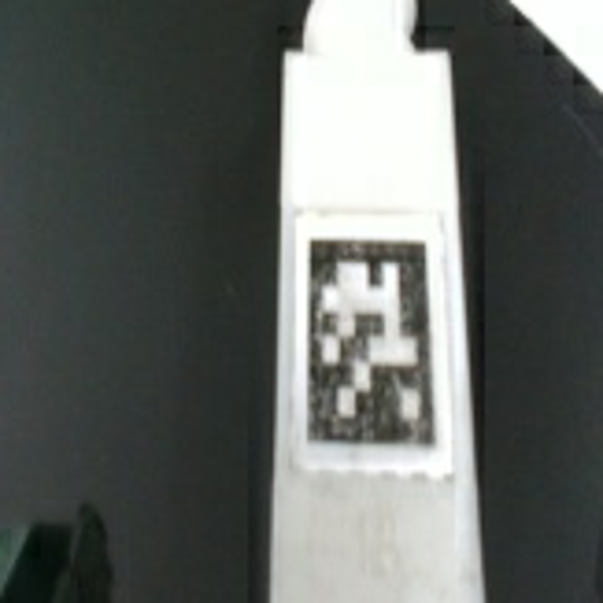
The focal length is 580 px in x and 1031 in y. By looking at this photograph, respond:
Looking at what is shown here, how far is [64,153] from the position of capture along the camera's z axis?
14.0cm

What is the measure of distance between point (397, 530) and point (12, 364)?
3.42 inches

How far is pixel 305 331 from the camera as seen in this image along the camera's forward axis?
95 millimetres

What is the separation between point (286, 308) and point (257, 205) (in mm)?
41

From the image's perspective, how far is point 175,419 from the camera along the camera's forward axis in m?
0.12

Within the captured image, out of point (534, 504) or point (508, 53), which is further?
point (508, 53)

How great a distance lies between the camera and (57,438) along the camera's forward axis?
12.3cm

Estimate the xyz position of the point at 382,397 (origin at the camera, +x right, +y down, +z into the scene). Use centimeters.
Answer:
(1.3, 0.9, 9.2)

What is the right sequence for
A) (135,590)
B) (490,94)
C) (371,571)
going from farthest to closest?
(490,94)
(135,590)
(371,571)

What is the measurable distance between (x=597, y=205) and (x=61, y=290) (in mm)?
121

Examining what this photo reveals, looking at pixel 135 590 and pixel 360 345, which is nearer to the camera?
pixel 360 345

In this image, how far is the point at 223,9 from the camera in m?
0.15

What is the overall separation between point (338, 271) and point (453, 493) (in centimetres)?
2.7

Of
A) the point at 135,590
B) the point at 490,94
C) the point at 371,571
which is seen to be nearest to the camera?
the point at 371,571

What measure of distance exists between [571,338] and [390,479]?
0.190ft

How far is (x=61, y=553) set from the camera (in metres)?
0.08

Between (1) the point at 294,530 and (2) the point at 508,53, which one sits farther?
(2) the point at 508,53

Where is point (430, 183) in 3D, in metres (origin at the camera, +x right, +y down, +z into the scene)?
(0.023, -0.012, 0.101)

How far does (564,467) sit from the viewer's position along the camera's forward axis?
0.389 feet

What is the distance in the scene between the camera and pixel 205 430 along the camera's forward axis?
0.12m

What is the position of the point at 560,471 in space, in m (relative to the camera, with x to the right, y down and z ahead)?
(0.052, 0.019, 0.118)

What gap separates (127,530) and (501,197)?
0.297 ft

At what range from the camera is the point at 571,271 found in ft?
0.42
